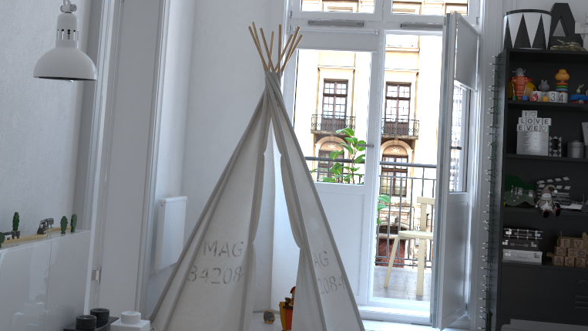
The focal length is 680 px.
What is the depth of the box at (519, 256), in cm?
398.8
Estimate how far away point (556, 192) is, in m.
4.042
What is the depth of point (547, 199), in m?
3.758
